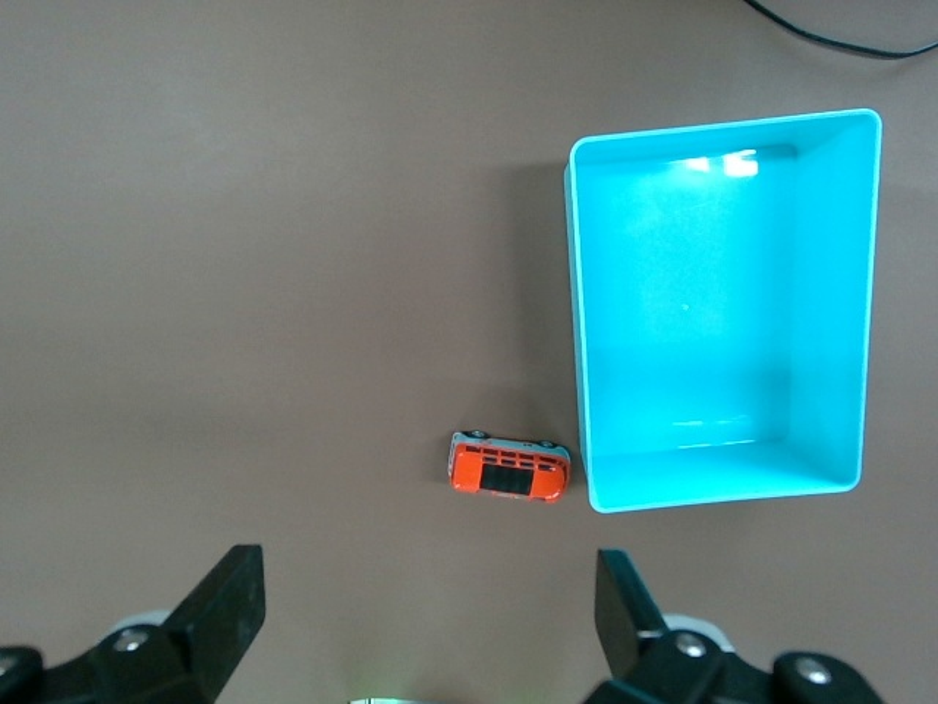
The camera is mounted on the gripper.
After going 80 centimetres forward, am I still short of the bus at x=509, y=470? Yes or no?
No.
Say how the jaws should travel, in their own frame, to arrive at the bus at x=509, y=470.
Right by 5.0 centimetres, down by 9.7 centimetres and forward by 37.7 centimetres.
